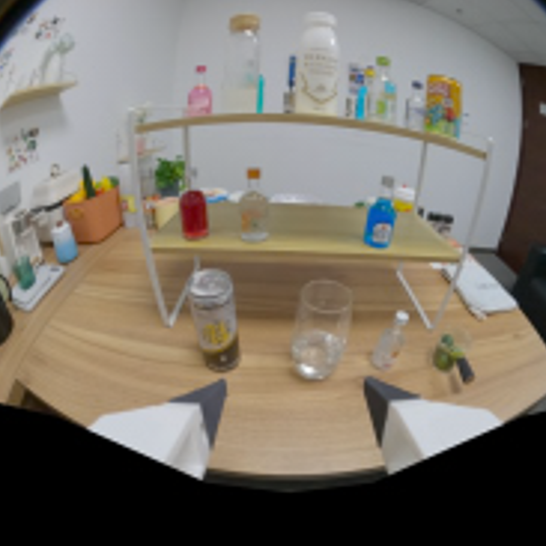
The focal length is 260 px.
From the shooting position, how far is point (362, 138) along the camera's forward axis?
5.947ft

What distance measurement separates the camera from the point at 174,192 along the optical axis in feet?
4.671

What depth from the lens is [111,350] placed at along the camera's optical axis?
368 millimetres

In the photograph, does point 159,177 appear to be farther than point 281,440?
Yes

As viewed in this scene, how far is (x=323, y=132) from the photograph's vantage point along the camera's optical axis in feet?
5.952

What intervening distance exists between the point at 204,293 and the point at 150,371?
18.3 centimetres

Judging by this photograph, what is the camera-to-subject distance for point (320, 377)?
33.8 centimetres

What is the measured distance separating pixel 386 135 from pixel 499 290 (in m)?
1.793

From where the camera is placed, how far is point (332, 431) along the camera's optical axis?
27.7cm

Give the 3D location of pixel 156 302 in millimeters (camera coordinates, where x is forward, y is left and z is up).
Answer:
(483, 232, -62)

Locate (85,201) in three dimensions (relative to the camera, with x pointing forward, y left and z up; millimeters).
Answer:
(601, 564, 201)

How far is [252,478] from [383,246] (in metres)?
0.362

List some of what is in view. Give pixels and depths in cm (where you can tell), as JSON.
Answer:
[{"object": "red bottle", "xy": [195, 213], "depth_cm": 33.6}, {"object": "clear glass", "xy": [320, 329]}, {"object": "wooden table", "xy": [105, 356], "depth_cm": 35.5}, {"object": "tall can", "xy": [216, 317], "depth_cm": 29.6}, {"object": "dark door", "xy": [535, 162]}, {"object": "large white bottle", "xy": [317, 64], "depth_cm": 21.8}]

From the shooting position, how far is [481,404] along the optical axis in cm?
26.2

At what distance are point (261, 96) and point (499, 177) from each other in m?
2.920

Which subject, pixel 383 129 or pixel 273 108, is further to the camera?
pixel 273 108

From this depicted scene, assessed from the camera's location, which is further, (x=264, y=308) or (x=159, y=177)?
(x=159, y=177)

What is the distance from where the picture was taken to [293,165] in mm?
1977
